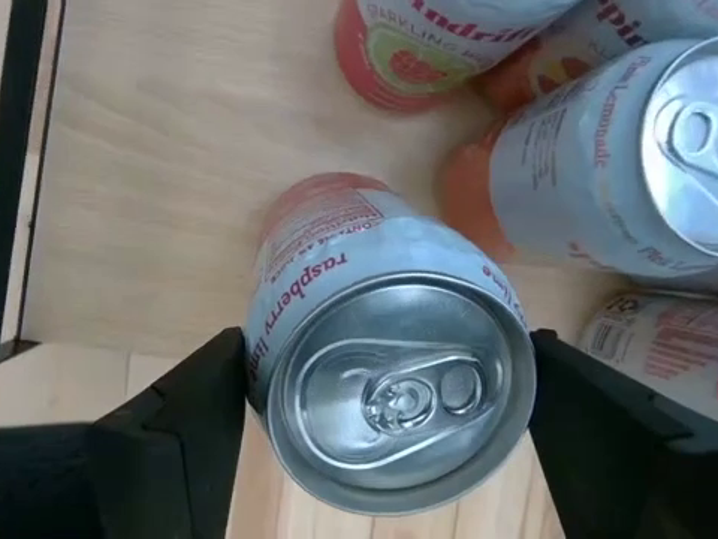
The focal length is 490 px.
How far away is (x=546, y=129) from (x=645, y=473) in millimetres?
107

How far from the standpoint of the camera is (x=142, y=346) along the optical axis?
8.38 inches

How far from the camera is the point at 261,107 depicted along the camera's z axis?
0.216 metres

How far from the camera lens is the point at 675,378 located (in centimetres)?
18.5

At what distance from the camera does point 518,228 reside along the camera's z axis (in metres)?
0.170

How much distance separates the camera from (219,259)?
0.713ft

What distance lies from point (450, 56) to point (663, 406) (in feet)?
0.398

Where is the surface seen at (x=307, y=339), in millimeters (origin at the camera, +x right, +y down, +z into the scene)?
(-9, 13, 88)

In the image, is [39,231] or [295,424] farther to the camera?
[39,231]

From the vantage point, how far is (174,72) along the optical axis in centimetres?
20.7

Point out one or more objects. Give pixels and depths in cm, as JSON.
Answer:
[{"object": "raspberry can", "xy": [376, 352], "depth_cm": 9.1}]

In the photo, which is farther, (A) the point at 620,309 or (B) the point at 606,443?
(A) the point at 620,309

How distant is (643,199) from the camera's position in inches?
4.76

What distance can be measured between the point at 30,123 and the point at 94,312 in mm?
80

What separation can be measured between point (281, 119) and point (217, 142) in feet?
0.101

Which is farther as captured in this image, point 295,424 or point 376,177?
point 376,177

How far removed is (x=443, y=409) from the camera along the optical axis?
0.096 metres

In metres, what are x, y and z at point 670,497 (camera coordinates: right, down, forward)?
(0.040, 0.029, 0.063)
